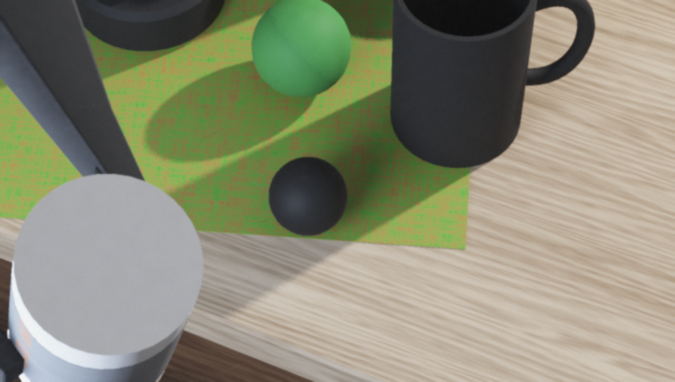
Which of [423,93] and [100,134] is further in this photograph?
[423,93]

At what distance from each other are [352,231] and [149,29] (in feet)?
0.560

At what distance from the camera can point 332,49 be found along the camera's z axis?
3.158ft

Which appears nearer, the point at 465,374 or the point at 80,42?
the point at 80,42

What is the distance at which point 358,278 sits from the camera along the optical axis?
3.061 ft

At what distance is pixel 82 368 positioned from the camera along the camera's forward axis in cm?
44.4

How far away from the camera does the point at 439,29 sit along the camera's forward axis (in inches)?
38.61

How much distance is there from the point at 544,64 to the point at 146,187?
59.6 centimetres

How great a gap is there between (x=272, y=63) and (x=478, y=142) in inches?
4.81

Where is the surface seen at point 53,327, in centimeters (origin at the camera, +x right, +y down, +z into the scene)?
(-7.0, 3.4, 43.0)

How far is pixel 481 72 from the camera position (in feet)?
2.955

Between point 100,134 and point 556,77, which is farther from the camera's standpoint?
point 556,77

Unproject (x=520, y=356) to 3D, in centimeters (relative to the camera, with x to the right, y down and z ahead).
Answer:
(9.6, 8.6, 90.6)

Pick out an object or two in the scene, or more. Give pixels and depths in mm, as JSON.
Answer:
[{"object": "ball", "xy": [307, 196], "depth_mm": 915}]

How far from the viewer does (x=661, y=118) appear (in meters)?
0.990

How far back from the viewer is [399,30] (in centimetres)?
90.6

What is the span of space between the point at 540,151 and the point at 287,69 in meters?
0.150

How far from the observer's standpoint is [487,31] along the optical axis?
977 millimetres
